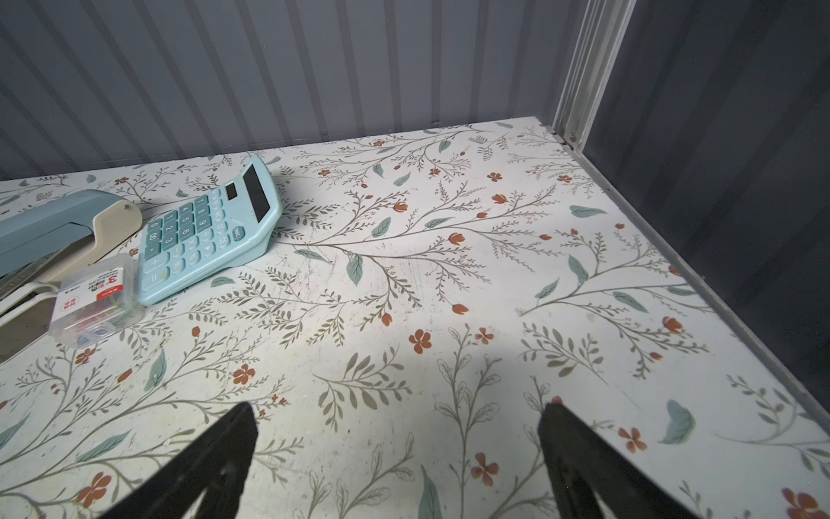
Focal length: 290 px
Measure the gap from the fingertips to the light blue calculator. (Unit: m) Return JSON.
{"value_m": 0.265}
